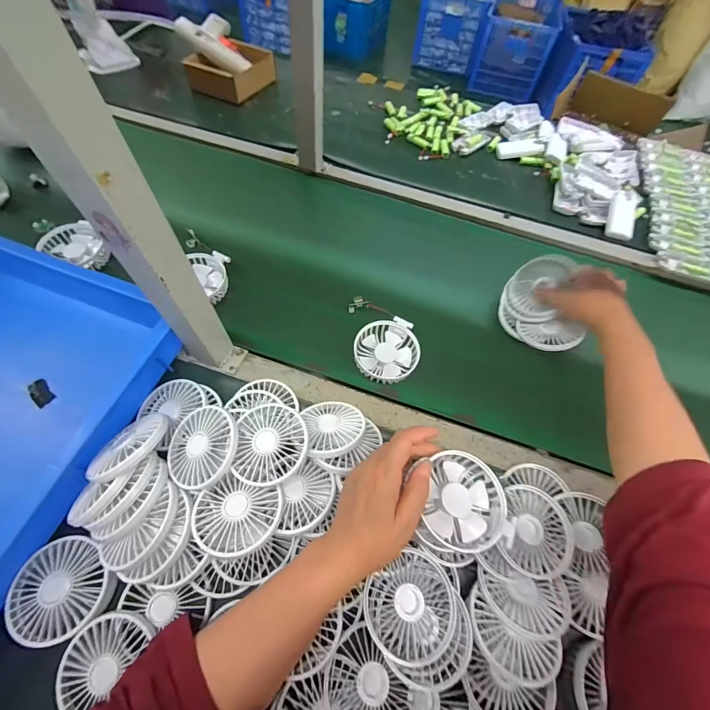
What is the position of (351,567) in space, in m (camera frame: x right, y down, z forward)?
(-0.003, 0.178, 0.283)

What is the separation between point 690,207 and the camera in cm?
67.1

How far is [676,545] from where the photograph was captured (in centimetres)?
26.0

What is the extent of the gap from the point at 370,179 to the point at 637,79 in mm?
2369

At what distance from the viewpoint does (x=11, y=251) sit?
452mm

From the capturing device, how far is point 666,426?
31.1 centimetres

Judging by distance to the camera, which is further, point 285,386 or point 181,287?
point 285,386

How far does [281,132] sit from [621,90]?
1057 mm

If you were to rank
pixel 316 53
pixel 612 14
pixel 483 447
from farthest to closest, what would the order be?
1. pixel 612 14
2. pixel 316 53
3. pixel 483 447

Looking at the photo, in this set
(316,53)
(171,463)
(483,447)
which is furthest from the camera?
(316,53)

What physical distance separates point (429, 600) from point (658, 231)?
2.413ft

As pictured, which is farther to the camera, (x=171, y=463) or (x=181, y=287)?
(x=171, y=463)

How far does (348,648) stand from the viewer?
33.1 centimetres

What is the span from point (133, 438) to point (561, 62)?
283.4 centimetres

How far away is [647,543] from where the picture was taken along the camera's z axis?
274mm

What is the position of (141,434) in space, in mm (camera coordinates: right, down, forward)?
(-235, 88, 374)

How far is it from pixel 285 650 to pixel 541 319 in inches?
19.31

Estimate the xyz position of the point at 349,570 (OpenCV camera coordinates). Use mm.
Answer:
(-4, 180, 283)

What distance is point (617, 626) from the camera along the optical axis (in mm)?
251

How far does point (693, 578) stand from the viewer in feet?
0.790

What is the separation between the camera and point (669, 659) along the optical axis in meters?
0.213

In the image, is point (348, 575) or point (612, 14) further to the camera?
point (612, 14)

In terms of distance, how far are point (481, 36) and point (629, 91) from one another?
150.1 cm
